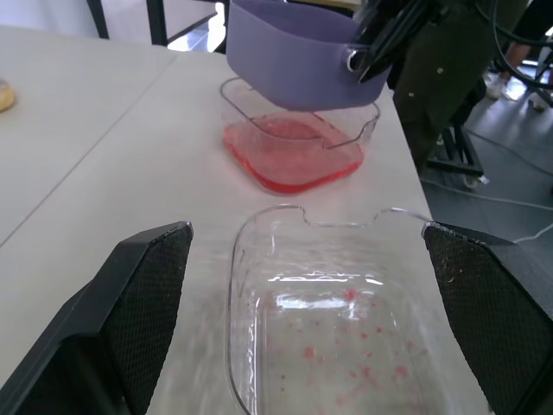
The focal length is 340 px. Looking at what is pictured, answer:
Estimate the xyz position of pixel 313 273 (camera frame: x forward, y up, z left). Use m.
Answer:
(0.288, -0.056, -0.029)

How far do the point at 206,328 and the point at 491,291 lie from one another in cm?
20.9

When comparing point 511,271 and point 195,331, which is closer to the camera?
point 511,271

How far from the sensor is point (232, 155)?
407 mm

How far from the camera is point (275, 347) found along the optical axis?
241 millimetres

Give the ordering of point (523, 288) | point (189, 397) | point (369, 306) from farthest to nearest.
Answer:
point (369, 306) → point (189, 397) → point (523, 288)

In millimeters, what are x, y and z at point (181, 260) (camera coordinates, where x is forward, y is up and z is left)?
(91, -14, 26)

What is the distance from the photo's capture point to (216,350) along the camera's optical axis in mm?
232

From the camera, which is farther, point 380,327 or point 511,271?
point 380,327

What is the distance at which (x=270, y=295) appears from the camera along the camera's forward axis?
0.889 feet

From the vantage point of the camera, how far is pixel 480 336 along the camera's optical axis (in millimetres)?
73

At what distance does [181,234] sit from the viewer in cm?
9.2

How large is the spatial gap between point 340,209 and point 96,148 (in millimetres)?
290

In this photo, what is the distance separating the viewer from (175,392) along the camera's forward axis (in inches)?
8.28

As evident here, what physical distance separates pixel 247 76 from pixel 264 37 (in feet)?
0.14

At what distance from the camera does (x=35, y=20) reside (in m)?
0.87

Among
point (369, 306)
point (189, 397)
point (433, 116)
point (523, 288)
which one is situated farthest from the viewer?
point (433, 116)

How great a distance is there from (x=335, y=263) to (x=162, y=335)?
23.6 cm

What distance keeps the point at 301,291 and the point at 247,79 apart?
20.3cm

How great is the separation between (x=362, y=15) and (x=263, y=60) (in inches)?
3.90

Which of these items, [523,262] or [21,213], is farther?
[21,213]

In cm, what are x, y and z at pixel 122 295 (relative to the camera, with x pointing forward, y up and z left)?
(6.1, -1.6, 2.8)

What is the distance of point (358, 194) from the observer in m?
0.38
